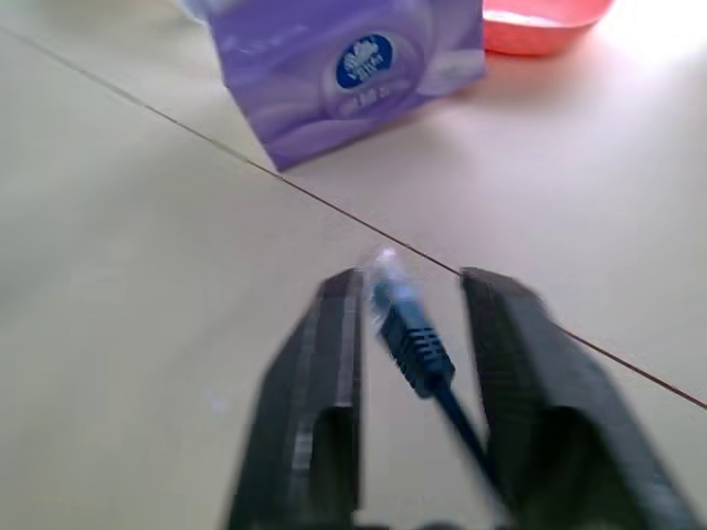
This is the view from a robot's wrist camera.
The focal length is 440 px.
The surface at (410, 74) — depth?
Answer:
23.4 cm.
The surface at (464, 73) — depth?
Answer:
24.2 cm.
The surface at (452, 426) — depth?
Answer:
8.1 cm.
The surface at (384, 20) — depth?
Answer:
20.9 cm.
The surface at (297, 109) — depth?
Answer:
22.6 cm.
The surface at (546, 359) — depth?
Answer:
6.5 cm.
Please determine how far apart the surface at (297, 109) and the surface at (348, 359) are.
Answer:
18.7 cm.
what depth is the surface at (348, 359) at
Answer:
6.7 cm.
